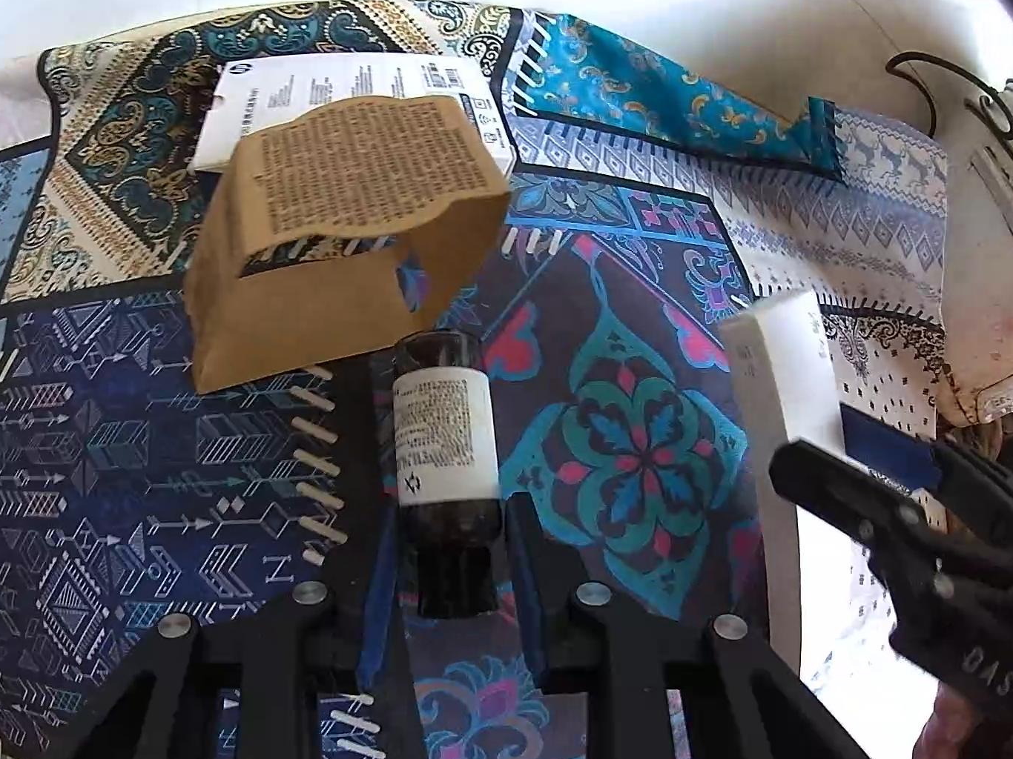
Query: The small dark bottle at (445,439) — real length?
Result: About 0.070 m
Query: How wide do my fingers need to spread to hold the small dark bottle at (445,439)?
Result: About 0.024 m
